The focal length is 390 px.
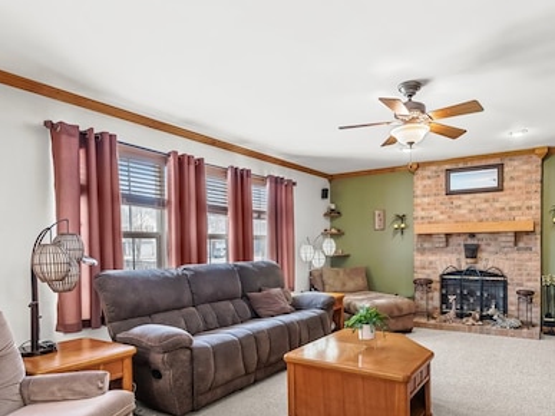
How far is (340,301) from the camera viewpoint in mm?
4814

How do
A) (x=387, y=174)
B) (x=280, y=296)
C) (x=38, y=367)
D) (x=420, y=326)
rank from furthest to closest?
(x=387, y=174), (x=420, y=326), (x=280, y=296), (x=38, y=367)

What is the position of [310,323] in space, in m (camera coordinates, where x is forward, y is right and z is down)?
(3.95, 0.36, 1.20)

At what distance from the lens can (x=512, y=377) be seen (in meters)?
3.06

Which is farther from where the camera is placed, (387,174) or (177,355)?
(387,174)

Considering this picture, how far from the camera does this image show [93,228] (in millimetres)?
3518

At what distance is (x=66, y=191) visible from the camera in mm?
3382

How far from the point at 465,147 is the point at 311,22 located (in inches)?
132

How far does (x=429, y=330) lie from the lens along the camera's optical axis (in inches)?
196

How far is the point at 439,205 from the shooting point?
5496 millimetres

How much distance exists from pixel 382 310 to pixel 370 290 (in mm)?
1387

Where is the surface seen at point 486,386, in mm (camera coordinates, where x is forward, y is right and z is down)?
(2920, 1755, 1496)

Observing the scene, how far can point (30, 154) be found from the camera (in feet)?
11.0

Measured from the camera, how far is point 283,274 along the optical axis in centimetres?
505

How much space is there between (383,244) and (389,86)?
3.60 metres

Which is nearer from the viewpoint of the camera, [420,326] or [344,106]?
[344,106]

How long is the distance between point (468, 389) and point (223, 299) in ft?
7.94

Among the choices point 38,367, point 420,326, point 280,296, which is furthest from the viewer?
point 420,326

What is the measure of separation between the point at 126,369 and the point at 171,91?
6.90 feet

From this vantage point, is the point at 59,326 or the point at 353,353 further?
the point at 59,326

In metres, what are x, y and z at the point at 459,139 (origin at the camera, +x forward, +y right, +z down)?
(4.45, 2.18, -0.81)

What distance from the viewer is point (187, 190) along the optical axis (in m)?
4.35

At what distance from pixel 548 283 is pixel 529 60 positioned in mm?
3435
